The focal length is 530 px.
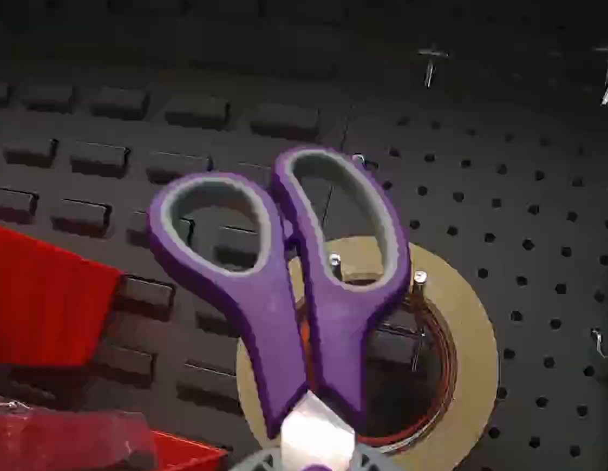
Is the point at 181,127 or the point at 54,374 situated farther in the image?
the point at 181,127

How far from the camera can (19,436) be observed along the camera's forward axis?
0.242 metres

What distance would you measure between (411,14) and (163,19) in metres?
0.210

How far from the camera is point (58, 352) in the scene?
1.098 ft

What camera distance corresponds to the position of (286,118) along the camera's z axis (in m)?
0.407

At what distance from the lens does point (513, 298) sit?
1.093ft

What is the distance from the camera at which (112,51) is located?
1.531ft

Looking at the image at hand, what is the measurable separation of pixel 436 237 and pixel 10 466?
0.939 ft

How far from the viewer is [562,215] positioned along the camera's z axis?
0.345 metres

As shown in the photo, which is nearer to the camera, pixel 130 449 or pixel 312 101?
pixel 130 449

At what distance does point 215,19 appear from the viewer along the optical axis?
1.489 ft

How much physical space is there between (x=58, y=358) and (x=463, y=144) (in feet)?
1.029

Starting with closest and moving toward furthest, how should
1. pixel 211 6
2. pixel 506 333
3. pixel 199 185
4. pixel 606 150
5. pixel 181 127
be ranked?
pixel 199 185, pixel 506 333, pixel 606 150, pixel 181 127, pixel 211 6

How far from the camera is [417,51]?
1.336 ft

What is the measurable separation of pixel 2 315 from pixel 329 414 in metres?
0.245

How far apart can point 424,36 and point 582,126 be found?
13.5 centimetres

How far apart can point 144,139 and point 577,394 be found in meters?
0.367

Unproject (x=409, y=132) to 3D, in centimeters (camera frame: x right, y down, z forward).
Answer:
(7.5, -7.5, 38.6)

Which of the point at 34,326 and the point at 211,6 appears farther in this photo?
the point at 211,6

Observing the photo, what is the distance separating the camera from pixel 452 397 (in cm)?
21.3

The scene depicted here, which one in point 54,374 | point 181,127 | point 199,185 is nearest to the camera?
point 199,185

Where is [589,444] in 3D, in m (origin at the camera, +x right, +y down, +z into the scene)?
(0.176, 0.125, 0.295)

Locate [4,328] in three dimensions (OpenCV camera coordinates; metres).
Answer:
(-0.169, 0.049, 0.282)
